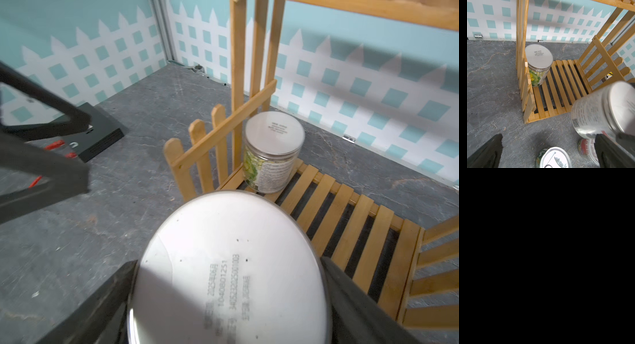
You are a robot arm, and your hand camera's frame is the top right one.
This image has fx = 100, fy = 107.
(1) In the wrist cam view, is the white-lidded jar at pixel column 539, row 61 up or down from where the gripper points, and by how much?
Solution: Up 0.023 meters.
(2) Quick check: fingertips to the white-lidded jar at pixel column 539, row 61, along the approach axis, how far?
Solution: Approximately 0.202 meters.
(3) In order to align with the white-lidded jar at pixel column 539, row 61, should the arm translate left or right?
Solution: Left.
